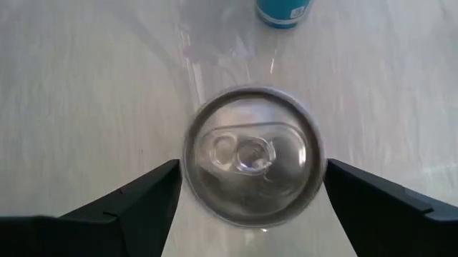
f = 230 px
Hey, is the blue-and-silver soda can seen at 280,13 within 0.25 m of your fingertips right now? (yes/no) Yes.
